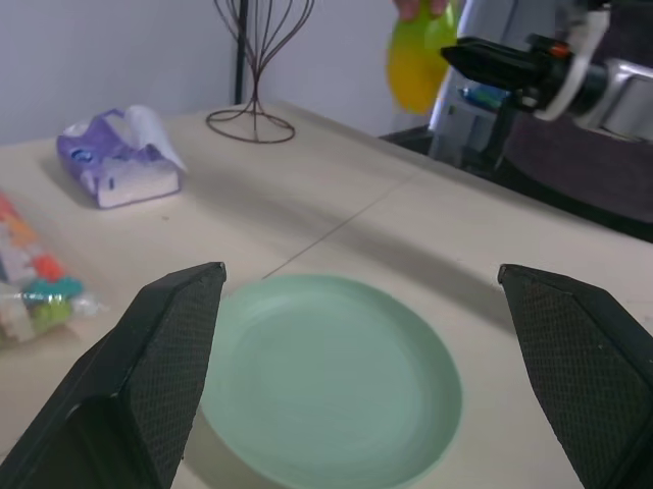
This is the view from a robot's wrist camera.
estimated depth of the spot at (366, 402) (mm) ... 285
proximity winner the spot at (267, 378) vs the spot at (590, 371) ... spot at (590, 371)
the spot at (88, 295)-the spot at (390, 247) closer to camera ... spot at (88, 295)
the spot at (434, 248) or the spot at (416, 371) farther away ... spot at (434, 248)
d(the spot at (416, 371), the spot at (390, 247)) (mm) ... 185
